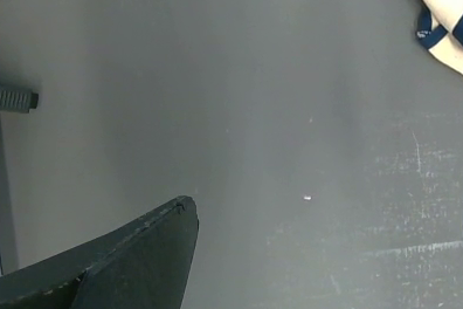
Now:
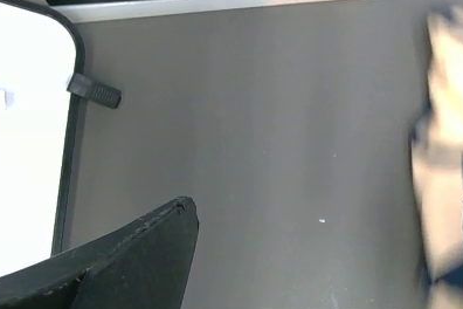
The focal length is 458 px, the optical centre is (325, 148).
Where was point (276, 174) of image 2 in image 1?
[245, 154]
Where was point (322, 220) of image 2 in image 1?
[307, 197]
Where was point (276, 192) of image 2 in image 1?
[249, 175]
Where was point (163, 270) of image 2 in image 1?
on the gripper
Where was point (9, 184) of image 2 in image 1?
out of view
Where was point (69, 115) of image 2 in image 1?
out of view
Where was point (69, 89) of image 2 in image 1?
out of view
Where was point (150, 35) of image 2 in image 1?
[57, 9]
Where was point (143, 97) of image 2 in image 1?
[66, 89]
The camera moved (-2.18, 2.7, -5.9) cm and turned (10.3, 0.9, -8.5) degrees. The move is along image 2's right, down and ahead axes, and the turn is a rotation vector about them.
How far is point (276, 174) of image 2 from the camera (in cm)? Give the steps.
In image 1: (245, 154)
Lens distortion: small
With the camera's turn undone = (245, 154) rotated by (-10.3, -0.9, 8.5) degrees = (230, 224)
Parallax in y = 224 - 174 = 50 px
Pixels from centre = 224 - 148 = 76 px
Depth = (focal length * move down - pixels from centre * move ahead) / parallax = (458 * 2.7 - 76 * (-5.9)) / 50 = (1236.6 - (-448.4)) / 50 = 1685 / 50 = 33.7 cm
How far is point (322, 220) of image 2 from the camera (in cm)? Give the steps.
In image 1: (307, 197)
Lens distortion: small
With the camera's turn undone = (307, 197) rotated by (-10.3, -0.9, 8.5) degrees = (285, 279)
Parallax in y = 279 - 220 = 59 px
Pixels from centre = 279 - 148 = 131 px
Depth = (focal length * move down - pixels from centre * move ahead) / parallax = (458 * 2.7 - 131 * (-5.9)) / 59 = (1236.6 - (-772.9)) / 59 = 2009.5 / 59 = 34.1 cm
